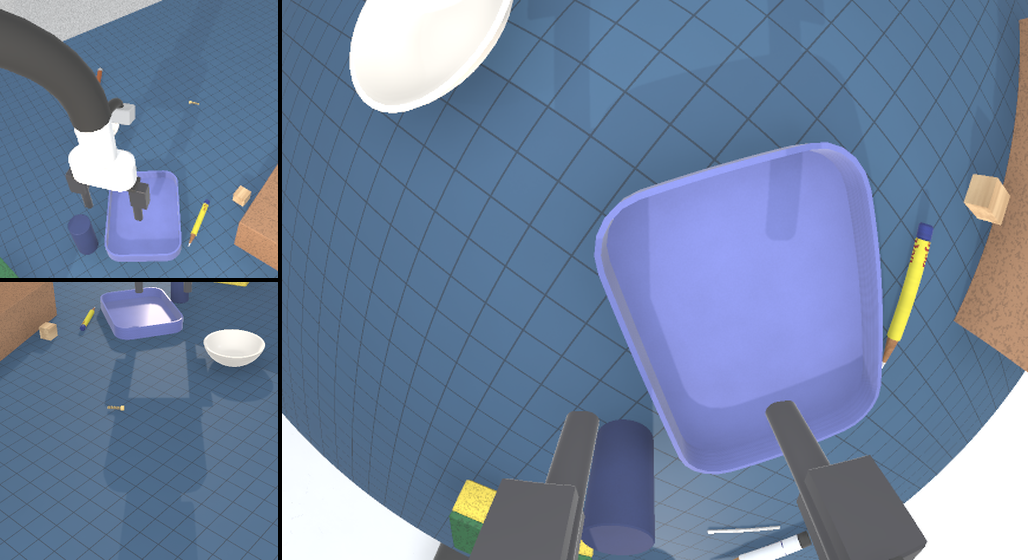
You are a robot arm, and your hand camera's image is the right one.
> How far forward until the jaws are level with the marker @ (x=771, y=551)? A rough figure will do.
About 33 mm.
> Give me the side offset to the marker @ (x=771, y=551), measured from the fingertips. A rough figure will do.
Right 90 mm.
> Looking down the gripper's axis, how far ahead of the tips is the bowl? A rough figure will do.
About 25 mm.
